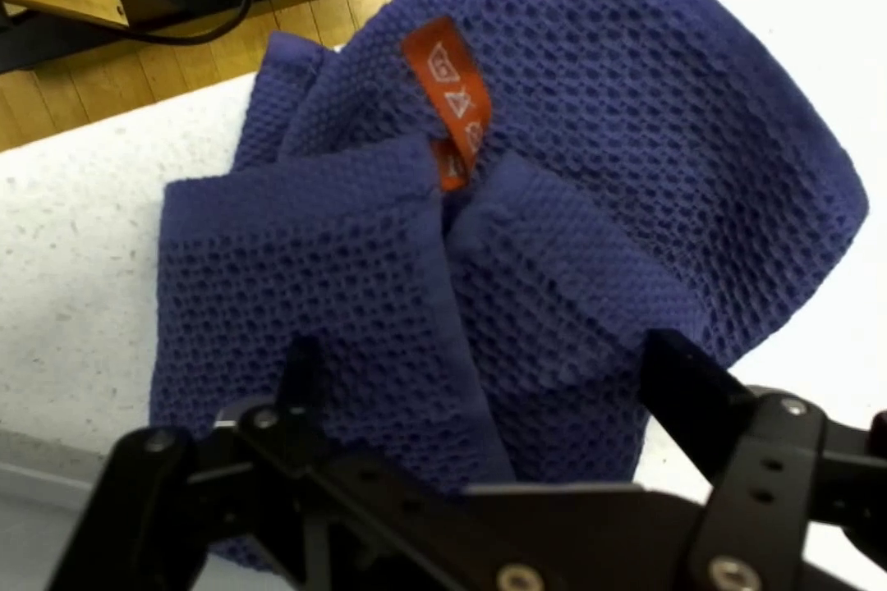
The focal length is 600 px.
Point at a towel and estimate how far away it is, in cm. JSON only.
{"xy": [300, 272], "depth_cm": 15.2}
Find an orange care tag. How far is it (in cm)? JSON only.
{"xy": [455, 90], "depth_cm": 16.9}
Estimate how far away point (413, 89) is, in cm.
16.8
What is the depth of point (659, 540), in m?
0.083
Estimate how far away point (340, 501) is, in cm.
8.7
